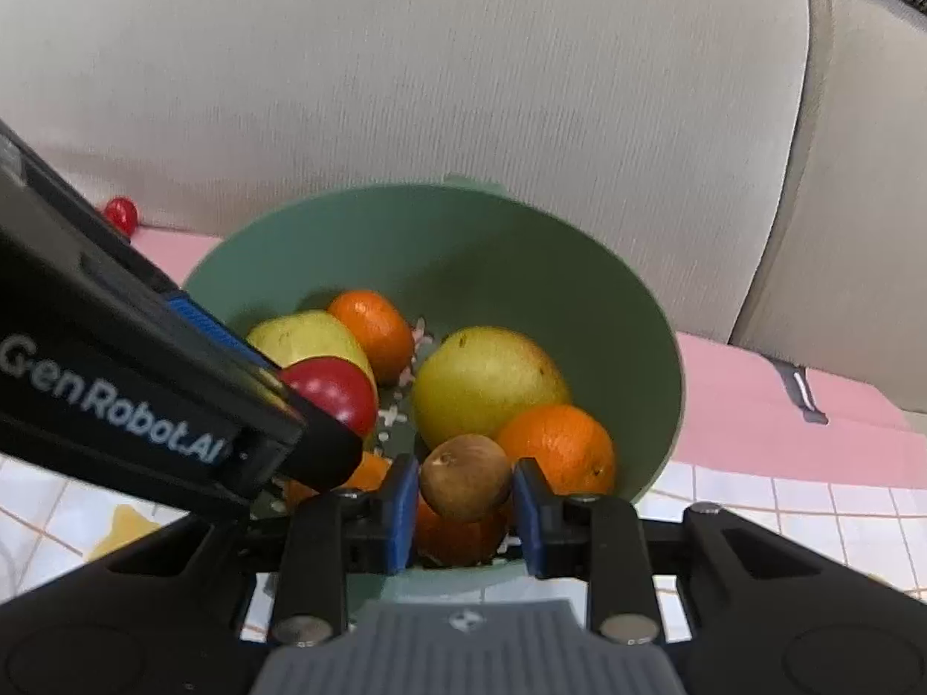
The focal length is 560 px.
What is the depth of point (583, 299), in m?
0.262
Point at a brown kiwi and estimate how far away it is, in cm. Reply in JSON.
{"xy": [465, 476], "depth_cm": 13.8}
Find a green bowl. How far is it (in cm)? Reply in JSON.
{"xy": [461, 255], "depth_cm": 29.2}
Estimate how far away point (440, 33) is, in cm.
30.5
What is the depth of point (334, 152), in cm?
33.9
